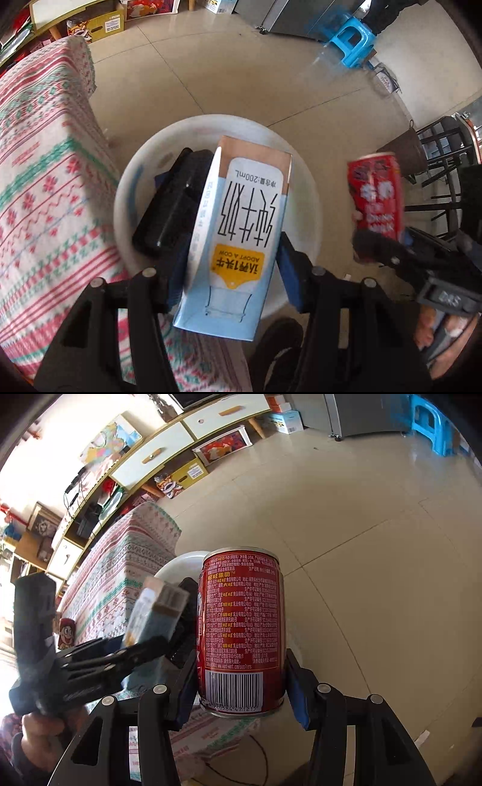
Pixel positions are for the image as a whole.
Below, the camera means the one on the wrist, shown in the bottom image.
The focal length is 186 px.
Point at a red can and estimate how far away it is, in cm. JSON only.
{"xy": [241, 629], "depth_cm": 8.5}
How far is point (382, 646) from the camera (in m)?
0.349
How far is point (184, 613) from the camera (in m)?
0.231
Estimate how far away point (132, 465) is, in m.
0.643
